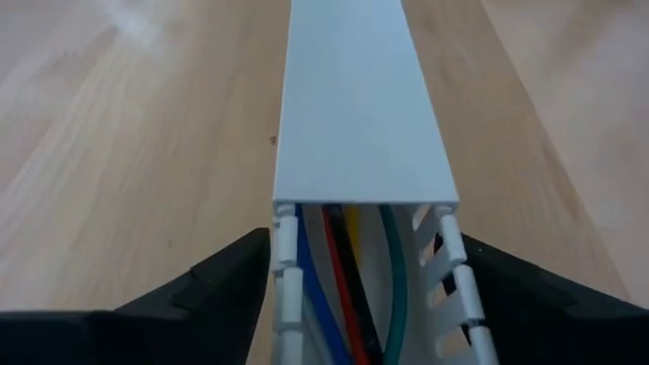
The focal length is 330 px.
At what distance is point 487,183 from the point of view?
5.92 inches

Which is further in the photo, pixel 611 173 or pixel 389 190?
pixel 611 173

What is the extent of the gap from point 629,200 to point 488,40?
13.1cm

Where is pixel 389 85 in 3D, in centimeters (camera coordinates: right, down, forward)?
(2.1, -3.3, 11.0)

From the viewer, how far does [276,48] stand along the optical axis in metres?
0.206

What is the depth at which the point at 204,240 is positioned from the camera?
12.9 cm

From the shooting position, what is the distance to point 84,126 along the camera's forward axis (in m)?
0.163

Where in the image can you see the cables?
(348, 304)

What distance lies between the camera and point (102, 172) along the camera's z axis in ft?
0.481

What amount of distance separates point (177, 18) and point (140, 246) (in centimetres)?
17.1

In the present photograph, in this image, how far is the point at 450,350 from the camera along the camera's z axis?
0.355 feet

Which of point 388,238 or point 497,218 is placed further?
point 497,218

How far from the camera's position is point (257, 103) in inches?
6.92

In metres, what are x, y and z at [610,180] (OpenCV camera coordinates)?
(0.133, -0.002, 0.152)

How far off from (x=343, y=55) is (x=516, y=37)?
17.3cm

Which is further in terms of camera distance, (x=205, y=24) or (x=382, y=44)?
(x=205, y=24)

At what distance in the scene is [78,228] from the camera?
0.427ft

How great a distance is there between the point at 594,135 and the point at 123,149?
0.238 m
